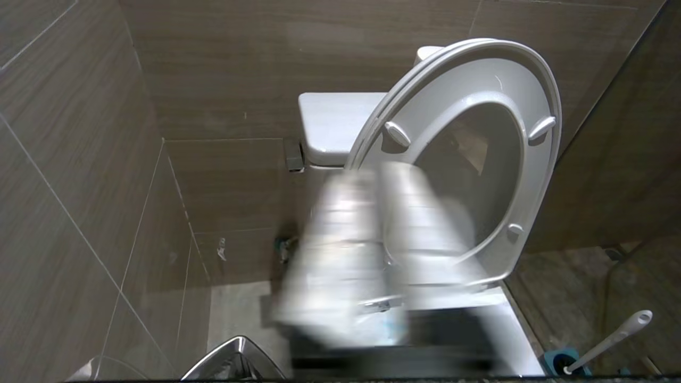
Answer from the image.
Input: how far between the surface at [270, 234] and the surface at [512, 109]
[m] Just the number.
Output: 0.76
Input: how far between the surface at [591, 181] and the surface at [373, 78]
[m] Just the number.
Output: 0.82
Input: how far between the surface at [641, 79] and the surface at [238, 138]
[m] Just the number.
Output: 0.96
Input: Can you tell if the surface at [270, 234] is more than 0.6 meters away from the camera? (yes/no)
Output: yes
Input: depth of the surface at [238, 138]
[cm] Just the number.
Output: 76
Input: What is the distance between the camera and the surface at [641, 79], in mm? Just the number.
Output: 808
